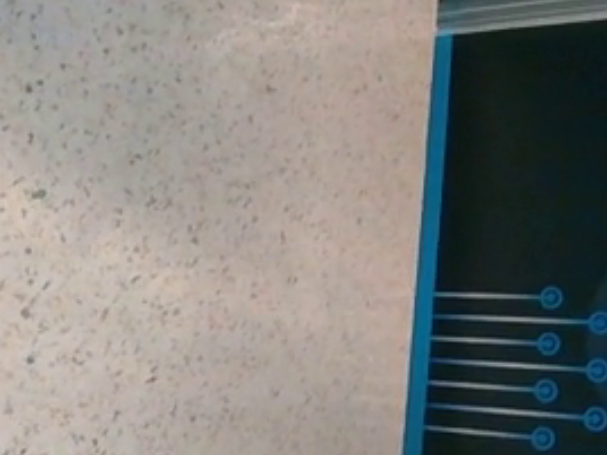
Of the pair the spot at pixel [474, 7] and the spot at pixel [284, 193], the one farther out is the spot at pixel [474, 7].
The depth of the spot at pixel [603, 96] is 71.6 centimetres.
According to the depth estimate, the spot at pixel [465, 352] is 71.9 centimetres from the camera.
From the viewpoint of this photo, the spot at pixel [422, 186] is 69.2 centimetres away.
